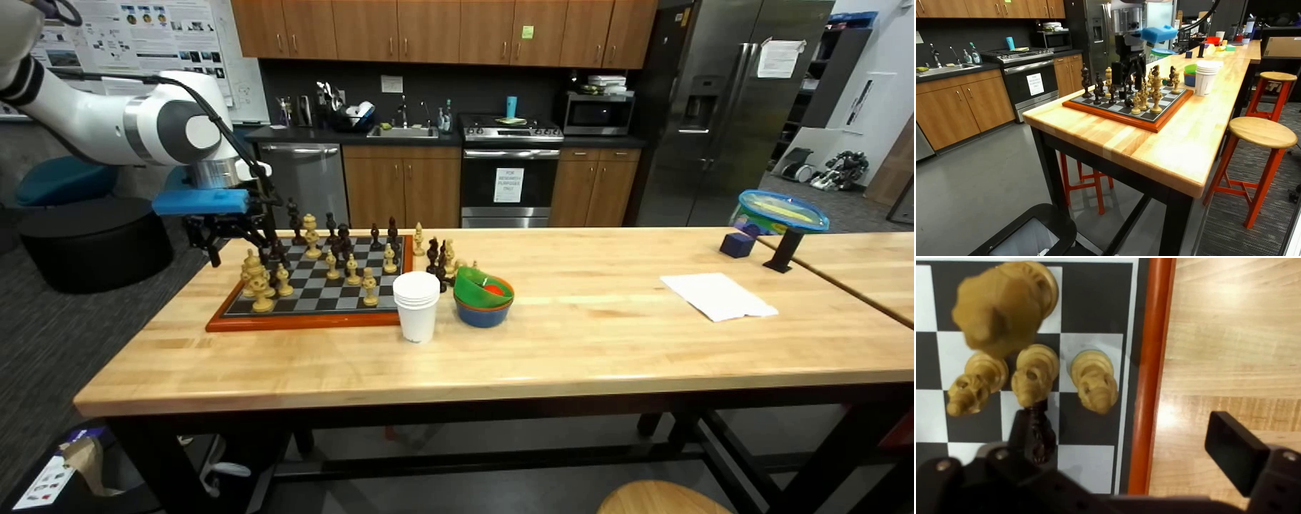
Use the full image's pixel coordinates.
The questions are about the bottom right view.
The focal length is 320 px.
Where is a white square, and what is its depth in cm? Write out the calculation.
Position in the image: (1085, 474)
Endpoints: (1058, 468), (1112, 469)
Apparent size = √((1112 − 1058)² + (469 − 468)²) = 54 px
Real size ≈ 4.0 cm
Distance = focal length × real size / apparent size = 320 × 4.0 / 54 = 23.7 cm
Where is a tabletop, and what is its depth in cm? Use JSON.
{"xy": [1236, 339], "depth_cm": 22.6}
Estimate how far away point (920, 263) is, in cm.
19.5
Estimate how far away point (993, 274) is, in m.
0.097
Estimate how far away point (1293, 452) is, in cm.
11.5
